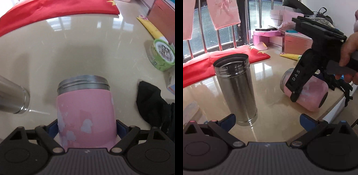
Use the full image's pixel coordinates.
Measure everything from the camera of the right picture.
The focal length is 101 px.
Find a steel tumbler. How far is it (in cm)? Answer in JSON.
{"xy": [237, 87], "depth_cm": 16.5}
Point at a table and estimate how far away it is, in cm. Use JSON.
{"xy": [275, 80], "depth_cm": 37.9}
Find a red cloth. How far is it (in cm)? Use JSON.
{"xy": [208, 69], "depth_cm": 47.0}
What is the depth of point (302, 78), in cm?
17.6
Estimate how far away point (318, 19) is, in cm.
56.2
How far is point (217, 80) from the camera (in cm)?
39.9
